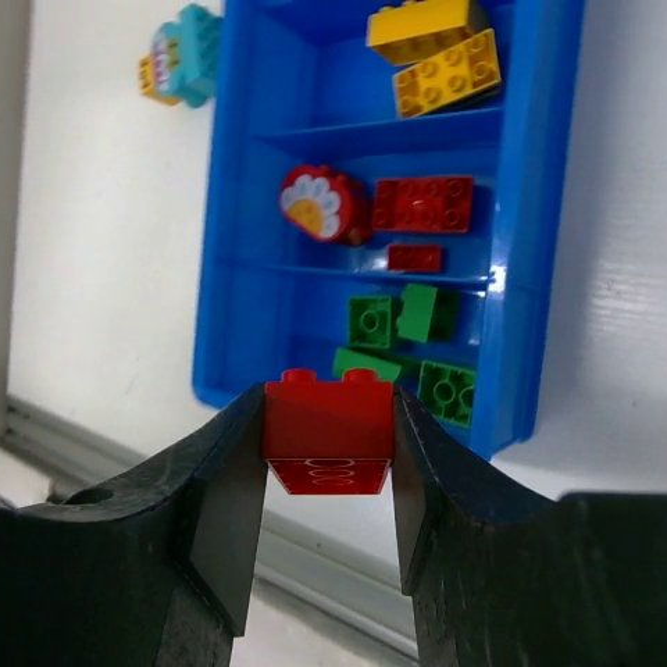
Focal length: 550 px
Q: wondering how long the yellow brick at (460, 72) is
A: 62mm
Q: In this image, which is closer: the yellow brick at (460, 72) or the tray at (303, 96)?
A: the yellow brick
